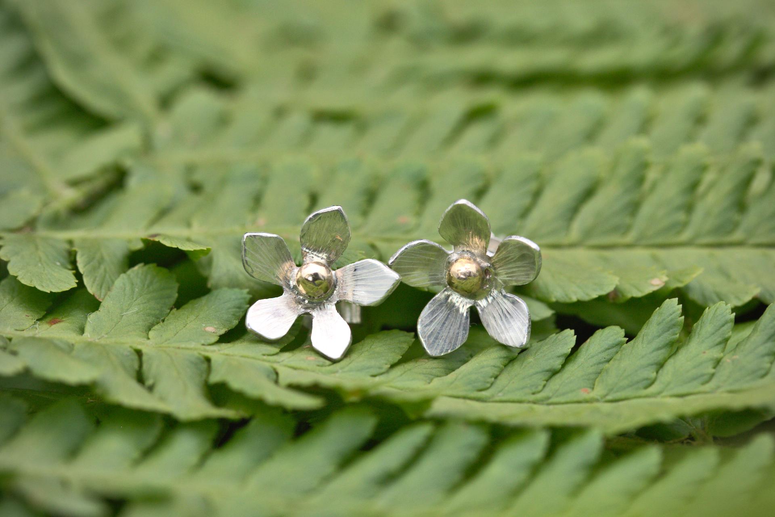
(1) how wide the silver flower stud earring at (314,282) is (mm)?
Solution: 14
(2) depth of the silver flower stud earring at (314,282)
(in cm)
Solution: 7.3
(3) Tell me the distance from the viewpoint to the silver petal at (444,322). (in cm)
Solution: 7.2
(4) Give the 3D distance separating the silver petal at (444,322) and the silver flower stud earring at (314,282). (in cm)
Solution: 1.2
